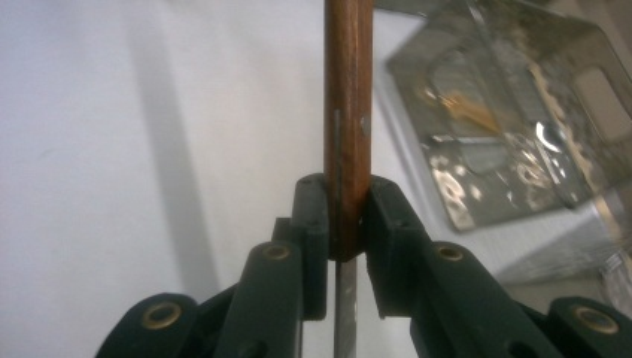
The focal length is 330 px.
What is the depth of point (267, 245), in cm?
7.2
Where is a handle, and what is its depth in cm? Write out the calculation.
Position in the image: (348, 90)
Endpoints: (325, 131), (370, 131)
Size in the image = 370 - 325 = 45 px
Actual size ≈ 1.2 cm
Depth = focal length × actual size / size in the image = 330 × 1.2 / 45 = 8.8 cm
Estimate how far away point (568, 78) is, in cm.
37.0
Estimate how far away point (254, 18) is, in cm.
21.2
